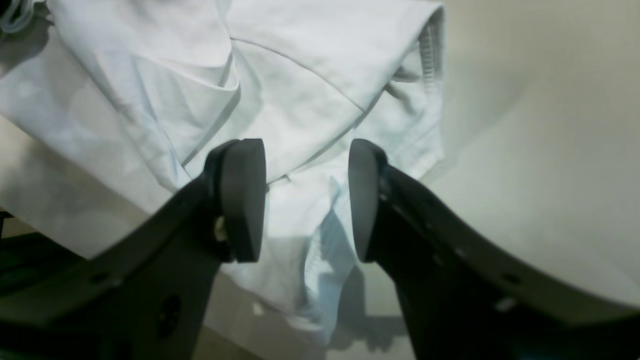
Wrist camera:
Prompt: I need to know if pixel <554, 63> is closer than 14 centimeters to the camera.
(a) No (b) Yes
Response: (a)

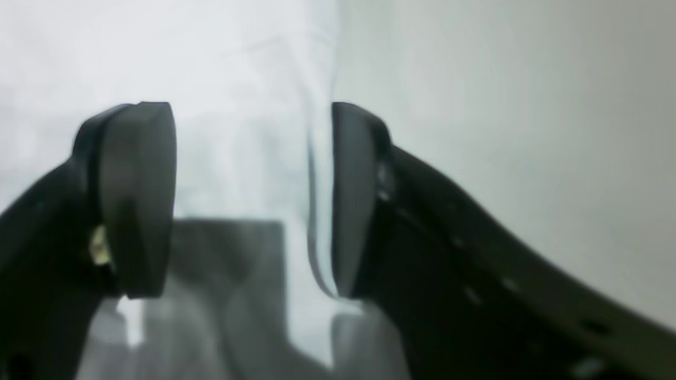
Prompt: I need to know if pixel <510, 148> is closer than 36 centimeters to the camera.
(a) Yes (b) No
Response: (a)

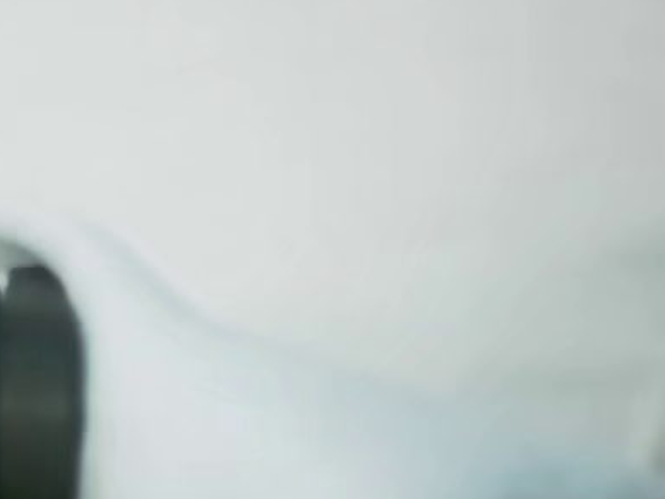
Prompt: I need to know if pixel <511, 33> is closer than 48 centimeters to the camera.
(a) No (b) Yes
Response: (b)

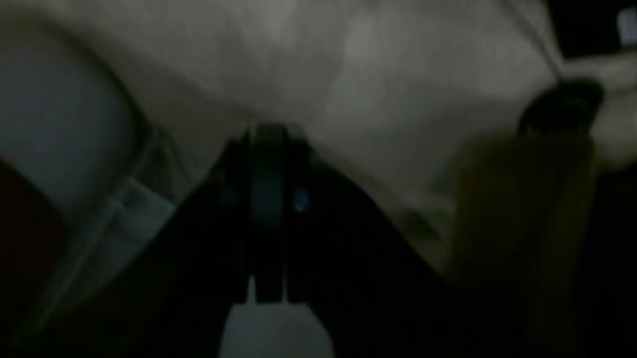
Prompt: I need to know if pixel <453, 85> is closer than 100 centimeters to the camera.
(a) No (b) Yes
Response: (b)

